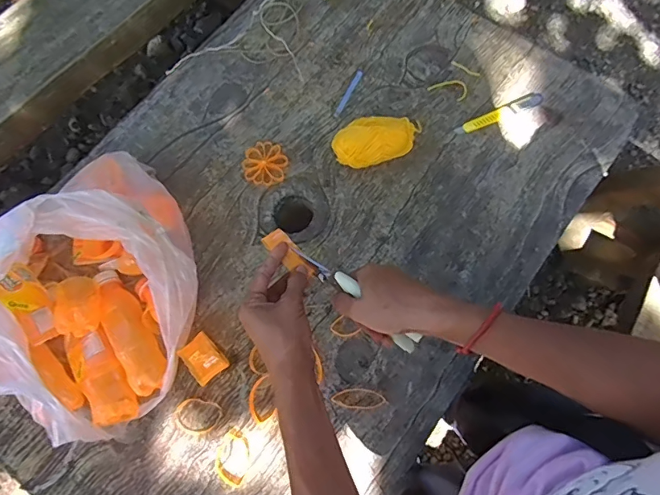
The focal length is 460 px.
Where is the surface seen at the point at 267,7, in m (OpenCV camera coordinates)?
(-0.100, -0.387, 0.734)

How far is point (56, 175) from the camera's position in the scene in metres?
1.458

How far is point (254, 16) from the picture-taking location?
0.733 m

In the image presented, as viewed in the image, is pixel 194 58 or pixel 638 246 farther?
pixel 638 246

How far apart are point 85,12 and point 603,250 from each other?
139.8 centimetres

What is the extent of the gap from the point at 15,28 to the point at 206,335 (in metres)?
0.967

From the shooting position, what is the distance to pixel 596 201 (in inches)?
40.89

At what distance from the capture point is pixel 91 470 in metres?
0.551

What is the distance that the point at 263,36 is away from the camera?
28.43 inches

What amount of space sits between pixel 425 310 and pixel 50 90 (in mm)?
1008

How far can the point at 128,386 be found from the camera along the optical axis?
1.800 feet

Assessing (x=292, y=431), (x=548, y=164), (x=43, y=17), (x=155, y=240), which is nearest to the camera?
(x=292, y=431)

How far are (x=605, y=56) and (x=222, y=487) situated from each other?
1.784 metres

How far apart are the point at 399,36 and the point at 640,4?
1.460 m

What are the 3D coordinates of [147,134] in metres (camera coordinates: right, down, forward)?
(-0.272, -0.168, 0.681)

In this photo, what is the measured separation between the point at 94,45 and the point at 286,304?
2.982 ft

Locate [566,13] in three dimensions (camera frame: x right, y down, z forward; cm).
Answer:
(84.2, -83.2, 162.6)

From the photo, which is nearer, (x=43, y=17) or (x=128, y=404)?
(x=128, y=404)

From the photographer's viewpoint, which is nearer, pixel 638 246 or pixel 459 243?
pixel 459 243

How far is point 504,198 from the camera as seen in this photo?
2.124 feet

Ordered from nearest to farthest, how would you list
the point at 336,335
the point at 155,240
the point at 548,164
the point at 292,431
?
the point at 292,431, the point at 155,240, the point at 336,335, the point at 548,164

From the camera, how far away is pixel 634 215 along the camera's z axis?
1.012m

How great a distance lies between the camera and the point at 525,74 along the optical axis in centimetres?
69.8
